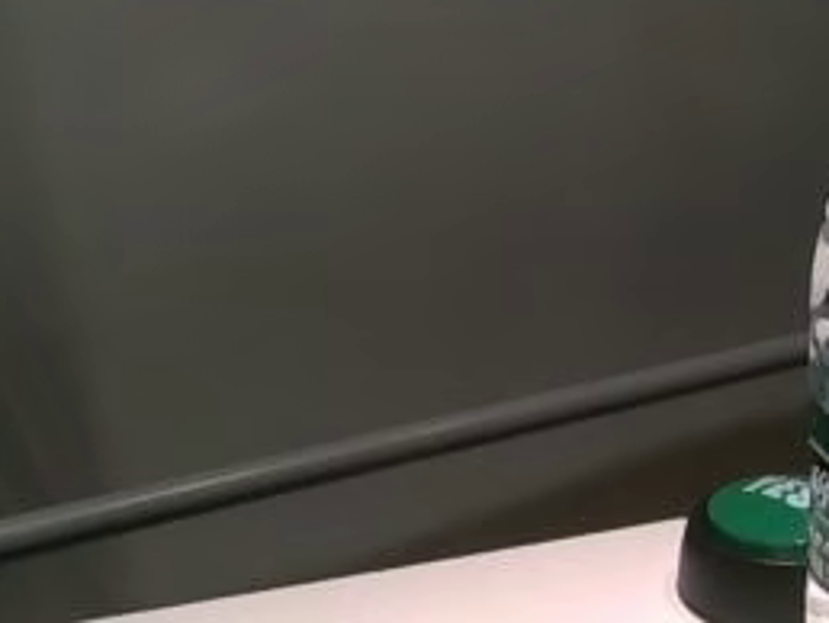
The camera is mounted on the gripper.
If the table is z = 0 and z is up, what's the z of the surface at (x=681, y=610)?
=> Its height is 0.000 metres.
